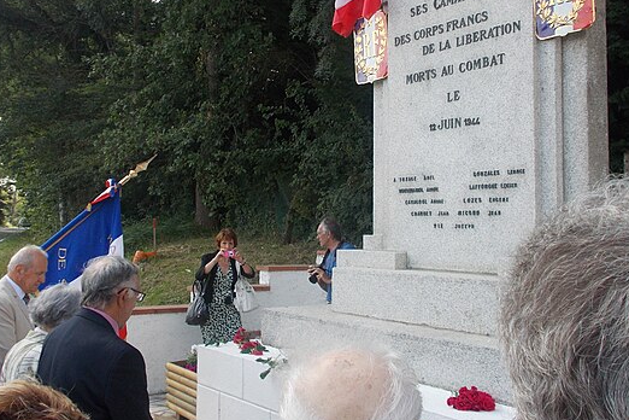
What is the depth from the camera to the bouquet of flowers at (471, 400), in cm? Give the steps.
Opposite edges: (446, 402), (495, 402)
True size parallel to the image plane ≈ 22.0 cm
Size in pixels = 495 − 446 = 49 px
Focal length ≈ 650 px
Distance from the camera = focal length × true size ÷ size in pixels = 650 × 22.0 ÷ 49 = 291.8 cm
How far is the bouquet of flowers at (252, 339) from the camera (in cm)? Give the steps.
Opposite edges: (232, 339), (267, 350)
True size parallel to the image plane ≈ 26.0 cm
Size in pixels = √((267 − 232)² + (350 − 339)²) = 37 px
Distance from the camera = focal length × true size ÷ size in pixels = 650 × 26.0 ÷ 37 = 456.8 cm
